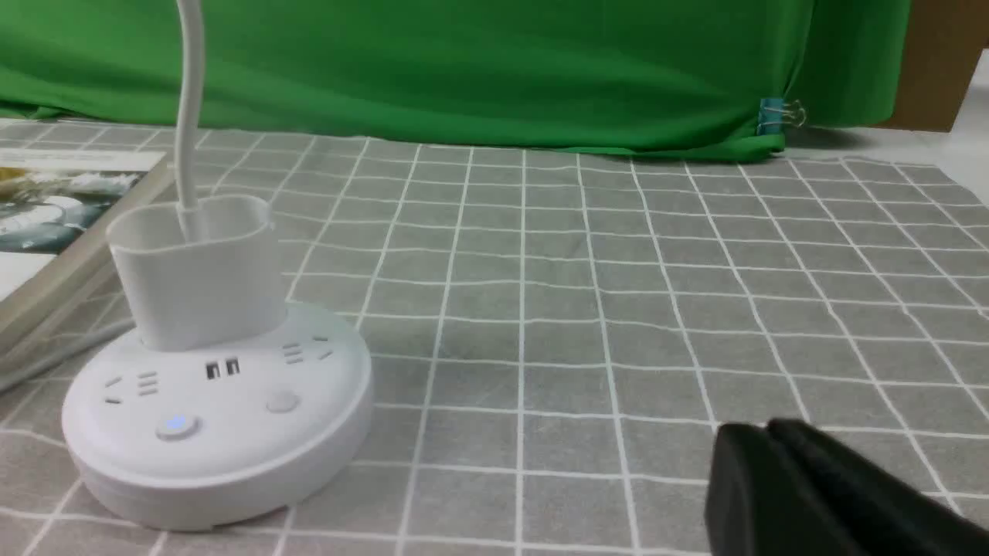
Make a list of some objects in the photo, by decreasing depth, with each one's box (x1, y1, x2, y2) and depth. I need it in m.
- brown cardboard box: [879, 0, 989, 131]; 0.649 m
- green cloth: [789, 0, 910, 127]; 0.631 m
- binder clip: [756, 98, 807, 135]; 0.612 m
- green cloth: [0, 0, 842, 161]; 0.602 m
- white desk lamp: [62, 0, 372, 531]; 0.307 m

